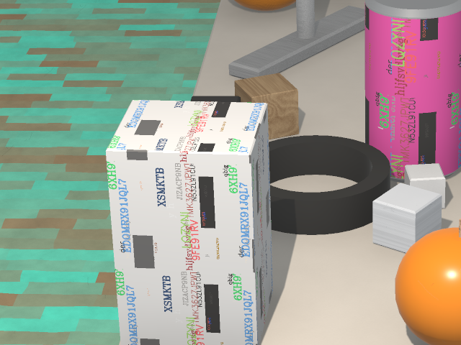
If I'm looking through this camera, how far away is the box at pixel (191, 222)?
approximately 0.842 m
Camera-to-block at pixel (405, 216) range?
approximately 0.955 m
distance the cube at pixel (276, 100) and the box at pixel (191, 222)
approximately 0.290 m
Please tell me the depth of the spot at pixel (190, 127) as seen from the camera.
approximately 0.852 m
Verify: the spot at pixel (162, 238) has smaller depth from the camera than the cube at pixel (276, 100).
yes
